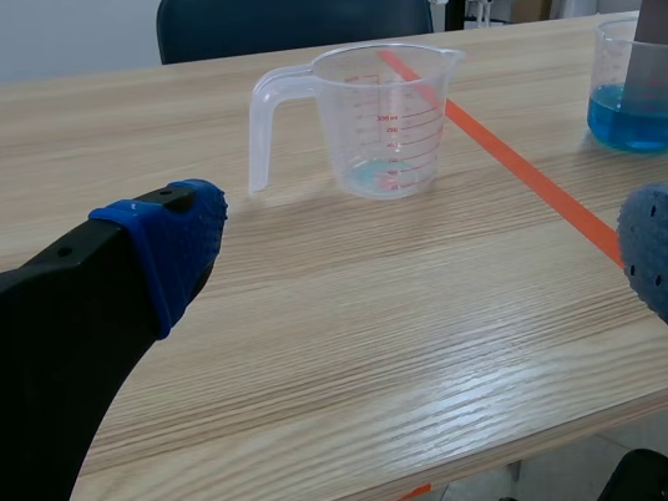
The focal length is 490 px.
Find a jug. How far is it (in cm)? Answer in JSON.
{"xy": [380, 92], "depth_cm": 27.5}
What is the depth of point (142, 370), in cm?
21.9
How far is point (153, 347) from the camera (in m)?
0.23
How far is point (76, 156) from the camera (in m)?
0.41
